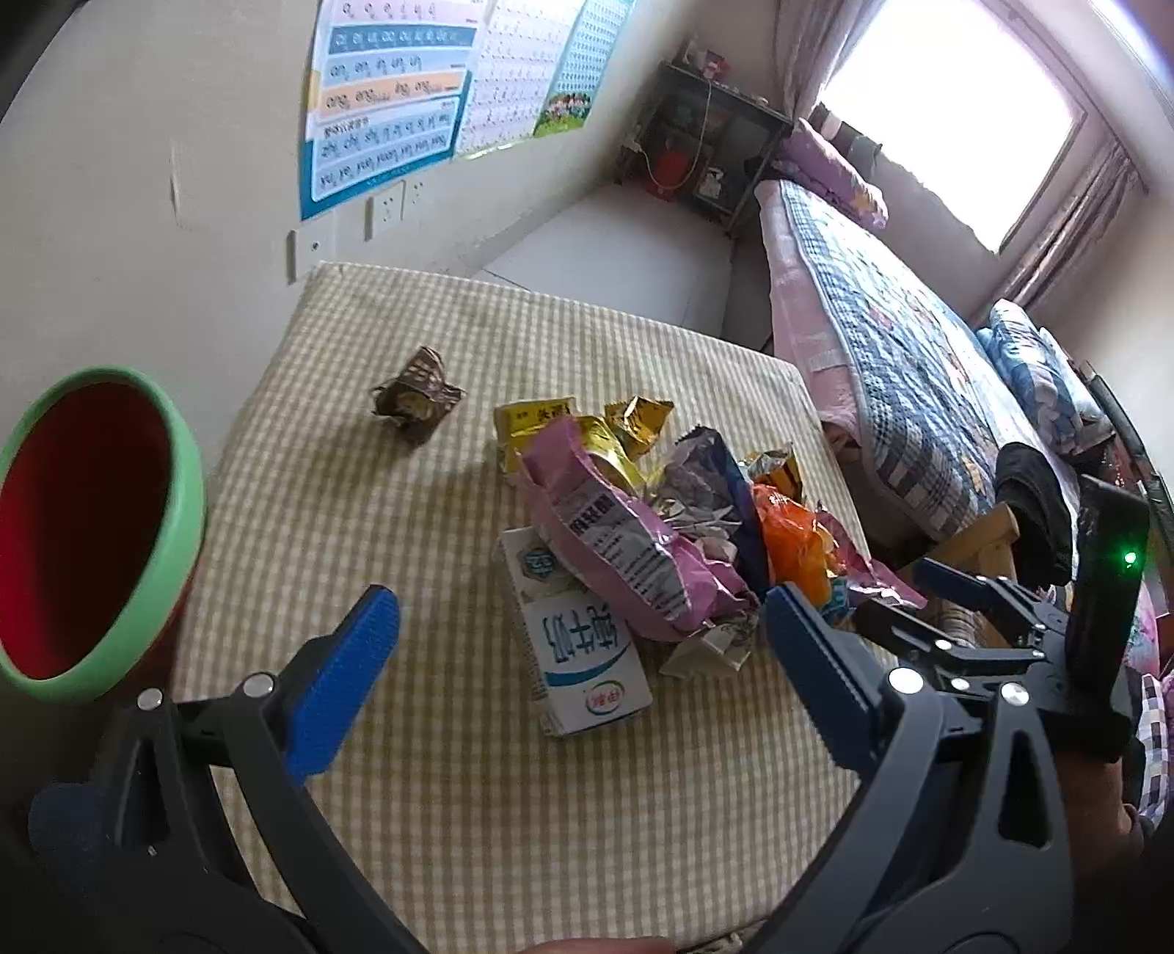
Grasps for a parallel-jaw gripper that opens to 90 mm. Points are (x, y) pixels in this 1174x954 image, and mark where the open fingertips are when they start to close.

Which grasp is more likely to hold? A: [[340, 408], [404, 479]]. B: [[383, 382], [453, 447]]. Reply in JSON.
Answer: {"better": "B", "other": "misses"}

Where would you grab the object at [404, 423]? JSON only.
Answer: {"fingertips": [[386, 376], [467, 438]]}

